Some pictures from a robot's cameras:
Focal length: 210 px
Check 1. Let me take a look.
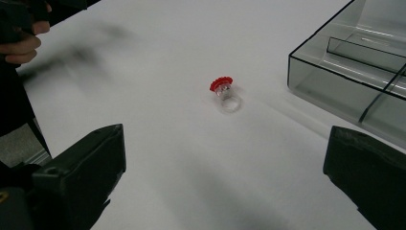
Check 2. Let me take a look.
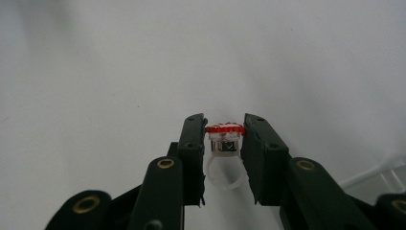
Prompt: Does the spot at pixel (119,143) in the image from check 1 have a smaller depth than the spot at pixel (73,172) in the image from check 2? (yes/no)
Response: yes

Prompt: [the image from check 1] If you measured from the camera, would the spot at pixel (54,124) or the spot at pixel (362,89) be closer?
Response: the spot at pixel (362,89)

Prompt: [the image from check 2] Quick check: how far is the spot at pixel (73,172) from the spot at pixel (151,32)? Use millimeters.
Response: 120 millimeters

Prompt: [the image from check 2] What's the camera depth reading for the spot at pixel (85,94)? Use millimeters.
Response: 161 millimeters

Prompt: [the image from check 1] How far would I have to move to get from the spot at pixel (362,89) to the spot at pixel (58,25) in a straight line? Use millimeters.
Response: 586 millimeters

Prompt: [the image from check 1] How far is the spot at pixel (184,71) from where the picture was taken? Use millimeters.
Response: 251 millimeters

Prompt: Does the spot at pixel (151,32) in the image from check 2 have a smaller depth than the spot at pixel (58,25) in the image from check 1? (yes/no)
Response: yes

